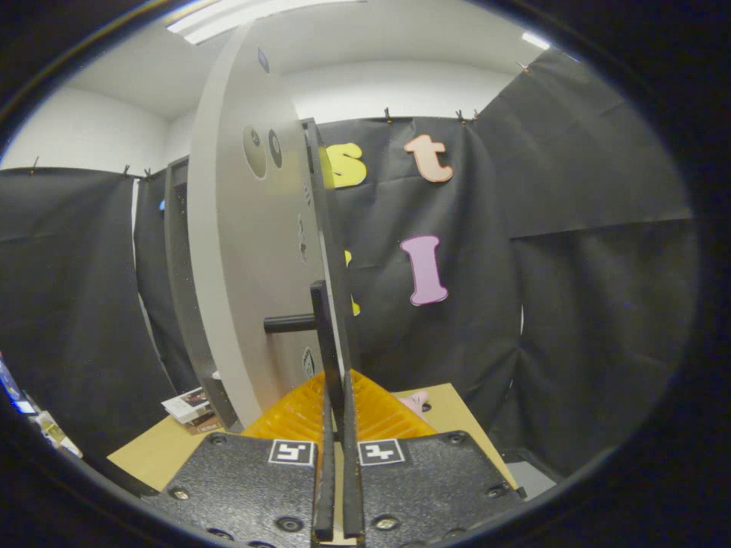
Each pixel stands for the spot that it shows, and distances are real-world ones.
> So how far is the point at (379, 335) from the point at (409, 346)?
Roughly 144 millimeters.
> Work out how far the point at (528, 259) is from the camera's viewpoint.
It's roughly 813 millimeters from the lens.
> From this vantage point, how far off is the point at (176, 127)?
I'd estimate 1159 millimeters.
